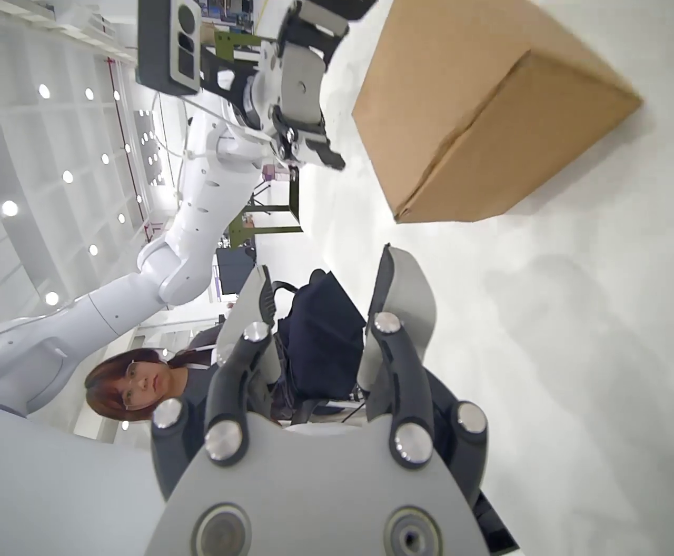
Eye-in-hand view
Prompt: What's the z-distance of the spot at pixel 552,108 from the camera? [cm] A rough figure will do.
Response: 8 cm.

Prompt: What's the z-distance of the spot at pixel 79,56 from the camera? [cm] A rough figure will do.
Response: 427 cm.

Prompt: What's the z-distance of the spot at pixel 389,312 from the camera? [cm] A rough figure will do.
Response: 9 cm.

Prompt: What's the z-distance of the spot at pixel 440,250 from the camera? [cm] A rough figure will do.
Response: 21 cm.

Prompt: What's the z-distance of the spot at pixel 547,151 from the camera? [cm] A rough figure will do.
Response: 10 cm.

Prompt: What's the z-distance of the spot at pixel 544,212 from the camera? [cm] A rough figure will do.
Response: 13 cm.

